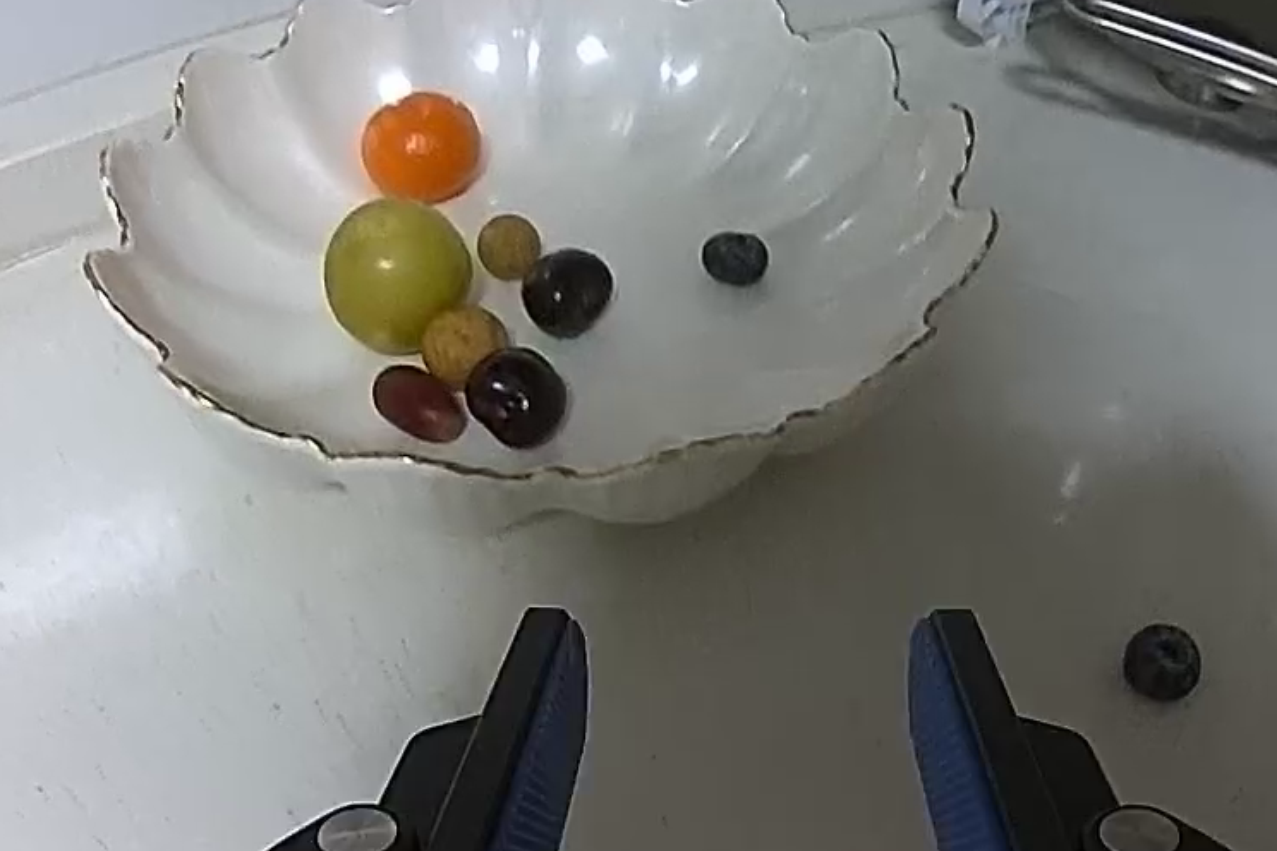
- What's the actual width across the green fruit seen at x=400, y=266 (m)?
- 0.045 metres
- In terms of depth, which comes first from the camera: the small olive-coloured fruit seen at x=459, y=337 or the white scalloped plate?
- the small olive-coloured fruit
- How far off is the green fruit seen at x=400, y=266 from whoever took this picture (m)?
- 0.308 metres
